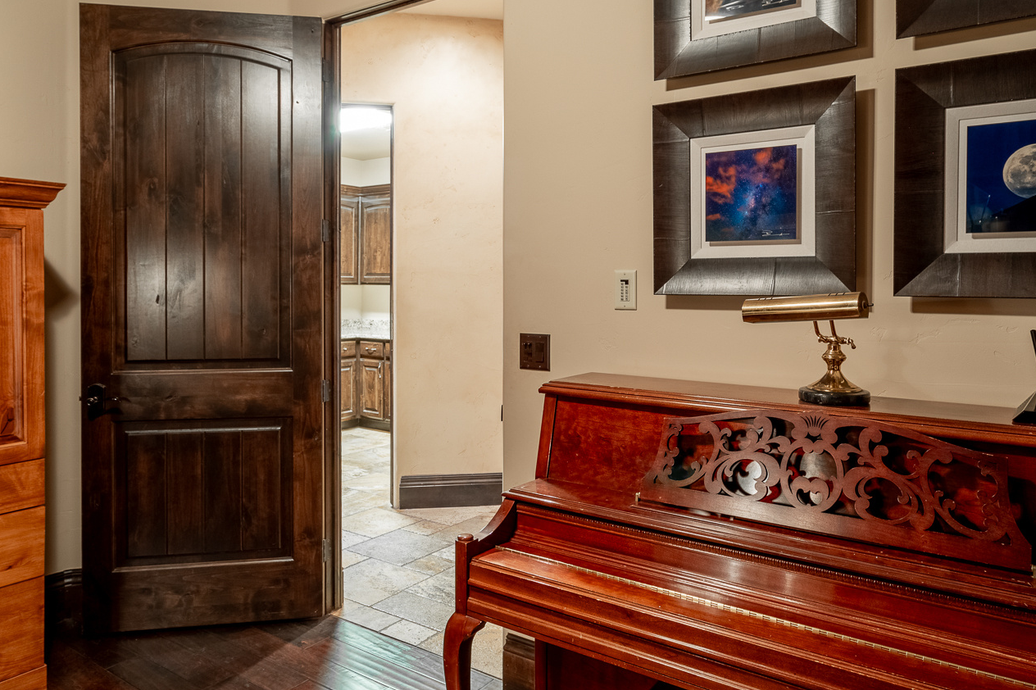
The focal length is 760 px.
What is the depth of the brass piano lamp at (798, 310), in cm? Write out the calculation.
Edge pixels: (741, 313), (869, 313)
Actual size ≈ 27.9 cm
Size in the image = 869 - 741 = 128 px
Distance from the camera = focal length * actual size / size in the image = 760 * 27.9 / 128 = 165.7 cm
